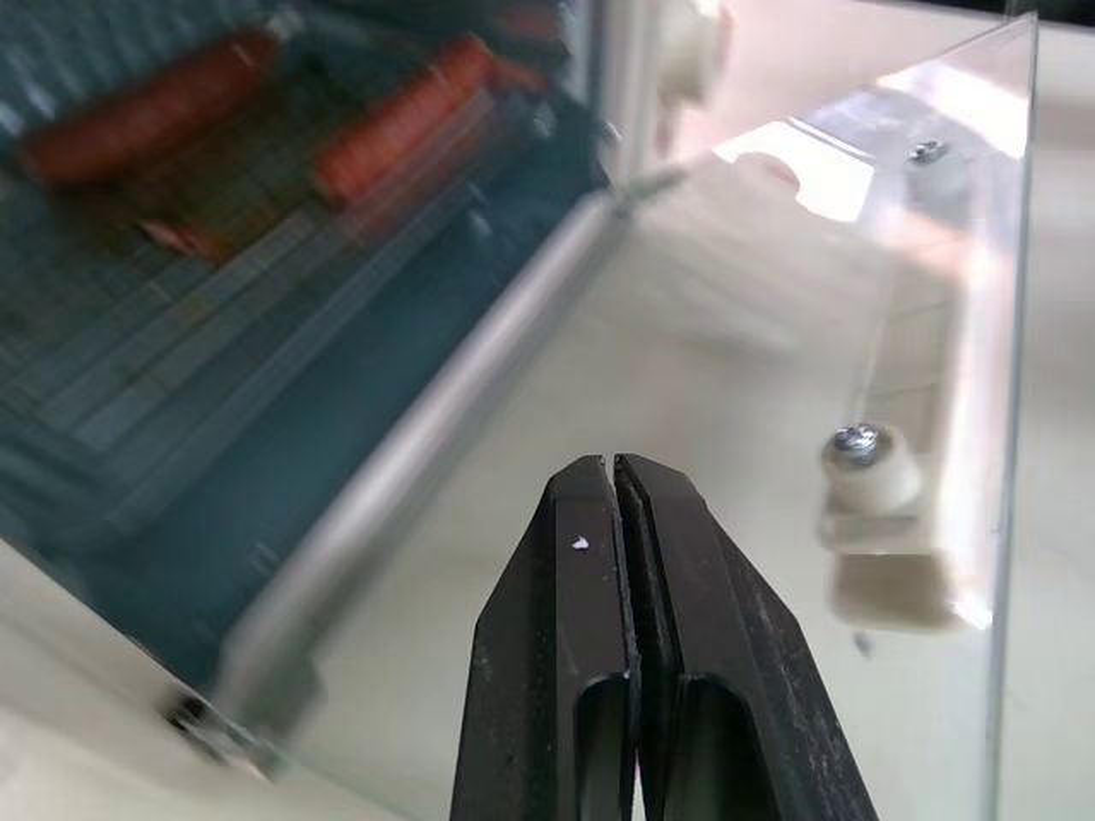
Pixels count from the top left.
Judging from the image, the sausage near (130, 127) is about 4 in long.
In this image, the depth of the sausage near (130, 127) is roughly 9 in.
